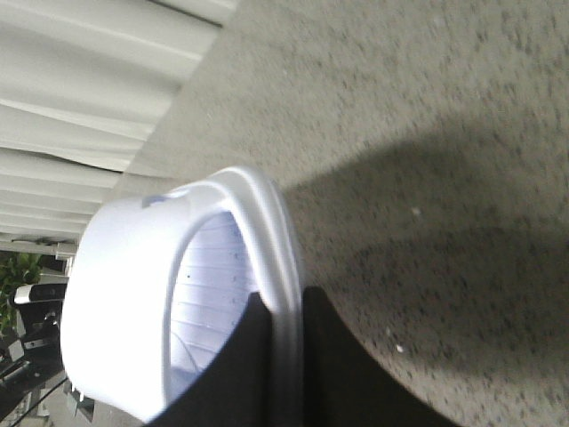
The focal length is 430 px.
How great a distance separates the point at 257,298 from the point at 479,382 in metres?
0.117

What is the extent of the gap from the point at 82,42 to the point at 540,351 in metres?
0.609

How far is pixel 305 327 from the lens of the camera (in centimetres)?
9.4

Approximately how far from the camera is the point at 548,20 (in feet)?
0.571

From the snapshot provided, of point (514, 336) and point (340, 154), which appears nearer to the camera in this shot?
point (514, 336)

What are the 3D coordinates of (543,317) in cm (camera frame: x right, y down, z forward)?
(9.2, 4.0, 15.8)

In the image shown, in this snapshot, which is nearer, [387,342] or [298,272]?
[298,272]

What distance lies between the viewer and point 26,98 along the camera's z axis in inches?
26.80

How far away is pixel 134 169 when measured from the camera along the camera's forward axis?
903 millimetres

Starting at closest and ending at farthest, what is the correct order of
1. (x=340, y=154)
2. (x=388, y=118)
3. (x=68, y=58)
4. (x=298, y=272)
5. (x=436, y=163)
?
(x=298, y=272), (x=436, y=163), (x=388, y=118), (x=340, y=154), (x=68, y=58)

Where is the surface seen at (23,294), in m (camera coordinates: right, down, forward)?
(-0.320, 0.109, 0.532)

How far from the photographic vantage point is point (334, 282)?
26.6 centimetres

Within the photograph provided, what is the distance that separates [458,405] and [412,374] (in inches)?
1.02

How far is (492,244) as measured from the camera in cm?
17.9

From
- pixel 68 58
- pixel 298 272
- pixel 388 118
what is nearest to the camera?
pixel 298 272

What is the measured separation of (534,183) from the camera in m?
0.168

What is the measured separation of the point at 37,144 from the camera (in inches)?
32.03

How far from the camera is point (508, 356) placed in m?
0.166

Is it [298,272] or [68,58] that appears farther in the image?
[68,58]

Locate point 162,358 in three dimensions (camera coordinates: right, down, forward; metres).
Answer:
(-0.035, 0.042, 0.121)

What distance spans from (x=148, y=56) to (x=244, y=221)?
0.553m

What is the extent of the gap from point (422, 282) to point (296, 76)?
209mm

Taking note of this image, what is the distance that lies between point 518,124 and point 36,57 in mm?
634
